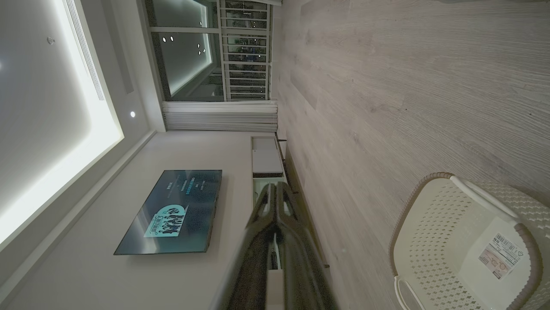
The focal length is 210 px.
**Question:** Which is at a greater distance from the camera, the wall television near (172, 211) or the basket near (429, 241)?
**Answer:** the wall television

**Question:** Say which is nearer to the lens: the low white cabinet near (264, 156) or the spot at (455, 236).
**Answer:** the spot at (455, 236)

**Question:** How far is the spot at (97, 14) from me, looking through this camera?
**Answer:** 3.01 m

